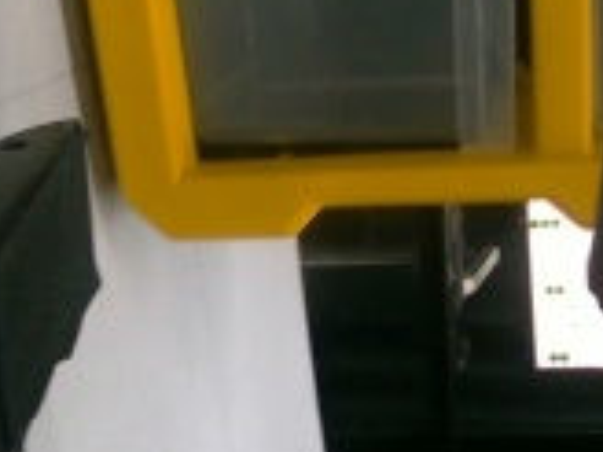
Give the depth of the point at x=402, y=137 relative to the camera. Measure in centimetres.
Depth: 19.2 cm.
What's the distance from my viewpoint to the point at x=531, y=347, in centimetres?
Looks like 157.0 cm.
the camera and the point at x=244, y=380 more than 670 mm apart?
no
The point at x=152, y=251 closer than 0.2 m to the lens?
no
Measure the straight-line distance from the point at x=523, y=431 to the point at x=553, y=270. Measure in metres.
I'd say 0.367 m.
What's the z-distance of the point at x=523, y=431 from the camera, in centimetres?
Maybe 128.3 cm.
